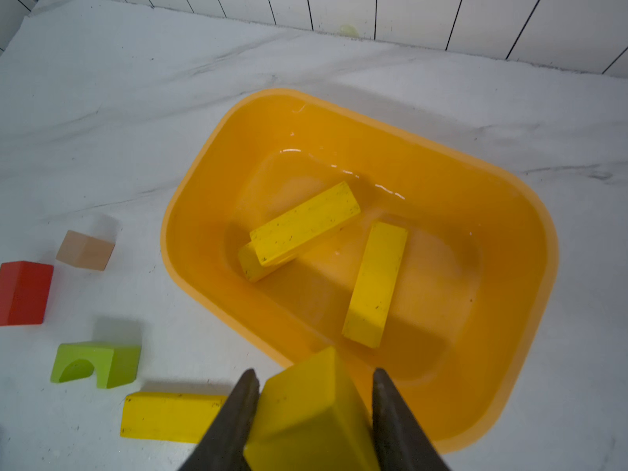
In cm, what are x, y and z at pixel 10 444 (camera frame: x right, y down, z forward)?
(-29.2, 18.8, 25.2)

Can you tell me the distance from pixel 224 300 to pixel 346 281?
0.327ft

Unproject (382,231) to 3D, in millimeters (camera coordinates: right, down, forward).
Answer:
(56, -3, 216)

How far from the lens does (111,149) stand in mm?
320

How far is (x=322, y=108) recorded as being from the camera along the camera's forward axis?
0.199 metres

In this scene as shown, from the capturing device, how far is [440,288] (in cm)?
21.2

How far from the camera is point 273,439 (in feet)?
0.233

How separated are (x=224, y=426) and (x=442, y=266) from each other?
19.6 cm

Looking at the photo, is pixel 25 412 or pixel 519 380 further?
pixel 25 412

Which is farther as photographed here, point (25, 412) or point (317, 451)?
point (25, 412)

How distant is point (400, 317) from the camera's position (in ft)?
0.695

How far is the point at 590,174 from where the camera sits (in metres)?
0.215

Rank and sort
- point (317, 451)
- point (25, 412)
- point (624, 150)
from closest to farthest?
point (317, 451)
point (624, 150)
point (25, 412)

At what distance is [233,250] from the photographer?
0.251m

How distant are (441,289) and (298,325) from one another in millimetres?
120

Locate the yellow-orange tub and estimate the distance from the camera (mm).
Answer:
(517,191), 160 mm

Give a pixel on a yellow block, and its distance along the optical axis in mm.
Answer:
(306, 419), 70 mm

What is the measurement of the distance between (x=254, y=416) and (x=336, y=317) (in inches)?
5.68

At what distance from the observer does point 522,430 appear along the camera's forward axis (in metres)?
0.184
